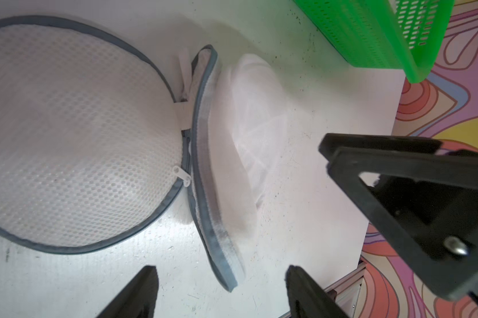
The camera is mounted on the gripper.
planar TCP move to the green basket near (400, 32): right by 7.6 inches / up by 4.6 inches
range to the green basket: 8.1 inches
